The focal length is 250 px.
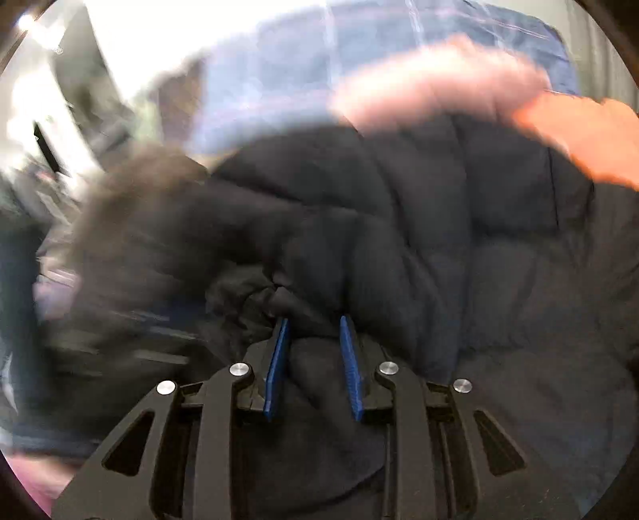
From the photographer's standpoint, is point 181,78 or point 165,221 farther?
point 181,78

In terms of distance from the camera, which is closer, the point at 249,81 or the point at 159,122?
the point at 249,81

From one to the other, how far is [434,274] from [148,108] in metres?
1.513

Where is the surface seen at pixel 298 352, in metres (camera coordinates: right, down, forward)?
(-0.007, 0.039, 0.101)

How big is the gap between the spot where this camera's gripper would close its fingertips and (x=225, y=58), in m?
1.114

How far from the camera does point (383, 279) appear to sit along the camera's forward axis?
0.101 m

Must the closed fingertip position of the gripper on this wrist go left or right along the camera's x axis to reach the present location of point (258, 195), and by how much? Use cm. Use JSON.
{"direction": "left", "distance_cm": 3.1}

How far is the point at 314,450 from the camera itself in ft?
0.223

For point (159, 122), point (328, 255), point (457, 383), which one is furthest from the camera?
point (159, 122)

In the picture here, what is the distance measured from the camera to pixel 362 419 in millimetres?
65

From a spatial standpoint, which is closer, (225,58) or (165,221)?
(165,221)

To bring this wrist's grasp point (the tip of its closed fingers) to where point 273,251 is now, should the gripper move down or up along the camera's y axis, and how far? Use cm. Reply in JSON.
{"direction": "up", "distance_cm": 4.1}

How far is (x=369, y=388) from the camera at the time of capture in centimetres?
7.2

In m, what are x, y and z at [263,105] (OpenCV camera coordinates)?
(-0.178, -0.540, 0.720)

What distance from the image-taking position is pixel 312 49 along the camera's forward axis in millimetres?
626

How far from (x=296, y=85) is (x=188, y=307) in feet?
2.752

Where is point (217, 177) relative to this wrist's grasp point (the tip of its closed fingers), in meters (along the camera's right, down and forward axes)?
(-0.062, -0.089, 0.012)

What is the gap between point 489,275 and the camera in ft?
0.359

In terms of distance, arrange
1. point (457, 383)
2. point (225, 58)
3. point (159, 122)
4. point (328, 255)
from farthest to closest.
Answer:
point (159, 122)
point (225, 58)
point (328, 255)
point (457, 383)

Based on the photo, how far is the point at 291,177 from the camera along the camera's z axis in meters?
0.131

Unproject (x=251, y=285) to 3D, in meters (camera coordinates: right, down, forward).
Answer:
(-0.030, 0.011, 0.114)

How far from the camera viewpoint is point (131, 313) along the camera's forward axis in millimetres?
106

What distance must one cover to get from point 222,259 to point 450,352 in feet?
0.397

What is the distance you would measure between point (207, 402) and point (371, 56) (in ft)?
2.976

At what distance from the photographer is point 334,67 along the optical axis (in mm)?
632

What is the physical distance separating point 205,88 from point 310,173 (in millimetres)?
1034

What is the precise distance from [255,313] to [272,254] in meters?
0.029
